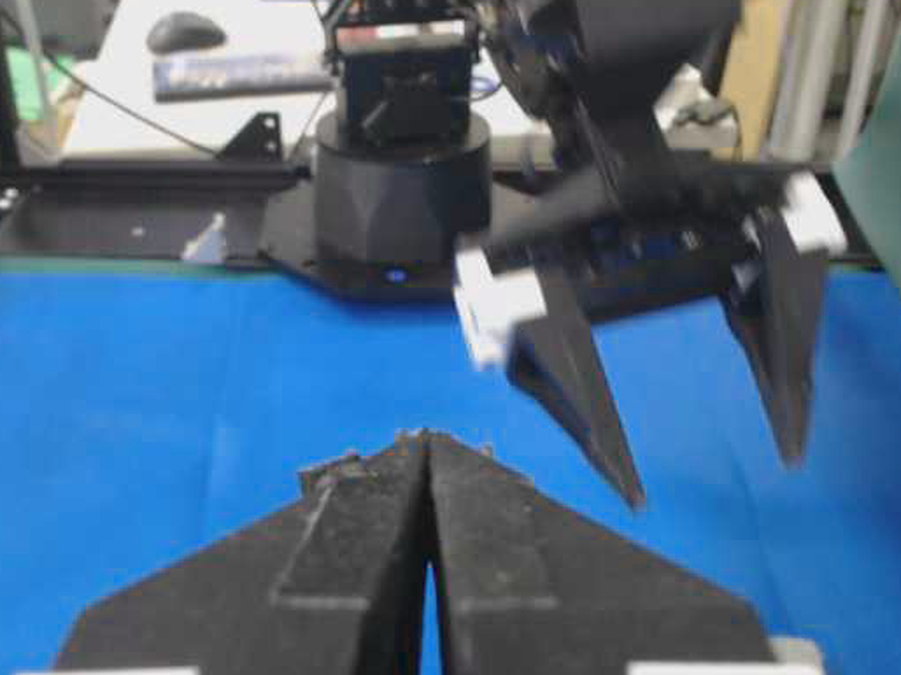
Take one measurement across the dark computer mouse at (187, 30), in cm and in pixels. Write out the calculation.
Actual span ~ 8.6 cm
Edge pixels: (147, 36), (220, 26)
Span in pixels = sqrt((220 - 147)**2 + (36 - 26)**2) = 74 px
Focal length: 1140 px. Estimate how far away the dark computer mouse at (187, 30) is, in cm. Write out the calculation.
Depth = focal length * actual span / span in pixels = 1140 * 8.6 / 74 = 132.5 cm
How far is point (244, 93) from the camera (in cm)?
124.4
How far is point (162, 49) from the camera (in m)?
1.345
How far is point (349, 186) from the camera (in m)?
0.751
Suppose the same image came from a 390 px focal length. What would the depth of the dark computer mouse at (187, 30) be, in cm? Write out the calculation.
Depth = focal length * actual span / span in pixels = 390 * 8.6 / 74 = 45.3 cm
